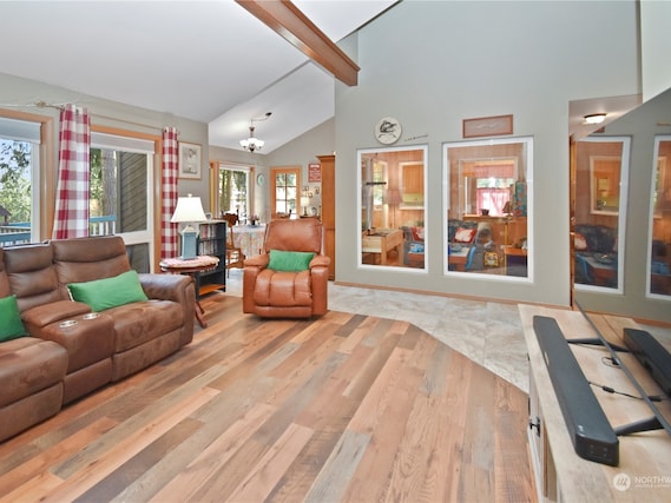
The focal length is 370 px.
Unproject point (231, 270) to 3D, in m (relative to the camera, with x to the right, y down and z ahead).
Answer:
(-1.89, 0.34, 6.57)

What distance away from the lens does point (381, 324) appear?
12.2ft

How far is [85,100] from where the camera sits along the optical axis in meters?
3.61

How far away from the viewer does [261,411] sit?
2.12 metres

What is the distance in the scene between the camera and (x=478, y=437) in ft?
6.30

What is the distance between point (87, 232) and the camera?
3638 mm

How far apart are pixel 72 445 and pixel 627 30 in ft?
18.9

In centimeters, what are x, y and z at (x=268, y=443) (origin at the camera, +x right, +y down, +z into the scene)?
(-34, 97, 184)

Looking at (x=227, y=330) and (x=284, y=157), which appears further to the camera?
(x=284, y=157)

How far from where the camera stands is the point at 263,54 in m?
4.13

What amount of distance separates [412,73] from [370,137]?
938mm

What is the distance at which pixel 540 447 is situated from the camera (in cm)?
147

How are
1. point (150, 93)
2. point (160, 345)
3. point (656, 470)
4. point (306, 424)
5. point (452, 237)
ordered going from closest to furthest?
point (656, 470) → point (306, 424) → point (160, 345) → point (150, 93) → point (452, 237)

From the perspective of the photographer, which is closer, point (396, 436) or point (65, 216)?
point (396, 436)

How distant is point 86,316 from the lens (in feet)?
7.67

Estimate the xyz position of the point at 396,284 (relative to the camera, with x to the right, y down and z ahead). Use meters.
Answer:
(0.85, 0.46, 5.13)

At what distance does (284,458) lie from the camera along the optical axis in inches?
68.2

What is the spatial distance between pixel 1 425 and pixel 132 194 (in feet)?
10.6

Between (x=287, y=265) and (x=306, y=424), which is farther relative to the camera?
(x=287, y=265)

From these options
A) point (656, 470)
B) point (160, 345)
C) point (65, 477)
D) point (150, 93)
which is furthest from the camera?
point (150, 93)

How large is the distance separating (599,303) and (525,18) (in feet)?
13.1

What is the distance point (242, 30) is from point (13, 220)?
2809 mm

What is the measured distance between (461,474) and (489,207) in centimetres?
366
